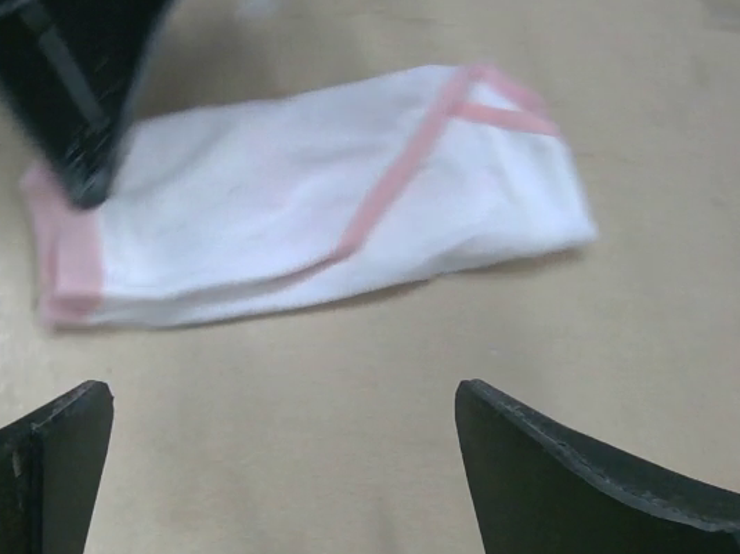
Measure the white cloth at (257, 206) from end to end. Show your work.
True size ≈ 22.6 cm
Edges: (38, 247), (567, 149)
Size in pixels = √((567 − 38)² + (247 − 149)²) = 538 px
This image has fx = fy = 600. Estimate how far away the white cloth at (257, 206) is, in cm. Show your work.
Distance = focal length × true size ÷ size in pixels = 600 × 22.6 ÷ 538 = 25.2 cm
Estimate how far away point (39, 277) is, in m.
0.233
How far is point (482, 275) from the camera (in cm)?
25.9
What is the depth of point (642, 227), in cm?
27.4
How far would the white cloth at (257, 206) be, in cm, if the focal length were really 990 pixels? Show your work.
Distance = focal length × true size ÷ size in pixels = 990 × 22.6 ÷ 538 = 41.6 cm
